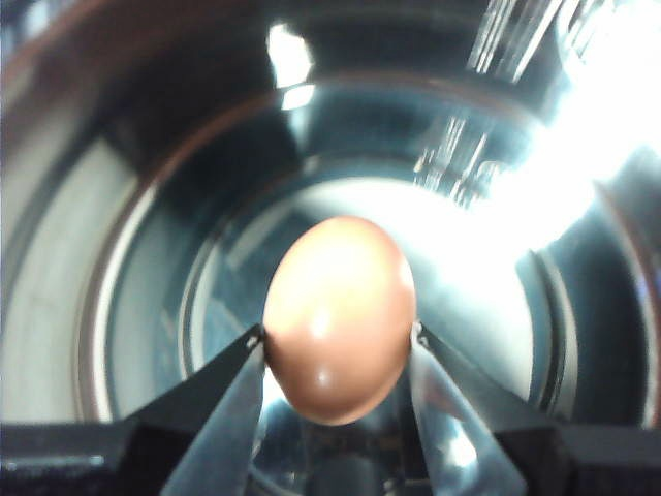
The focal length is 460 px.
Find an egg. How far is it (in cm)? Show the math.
Position in the image: (341, 299)
Opposite edges: (319, 423), (357, 218)
Size in pixels = sqrt((357 - 319)^2 + (423 - 218)^2) = 208 px
Real size: about 5.7 cm
Distance = focal length * real size / size in pixels = 460 * 5.7 / 208 = 12.6 cm
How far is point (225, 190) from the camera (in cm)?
18.8
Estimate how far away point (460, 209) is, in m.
0.187
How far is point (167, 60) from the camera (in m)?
0.155
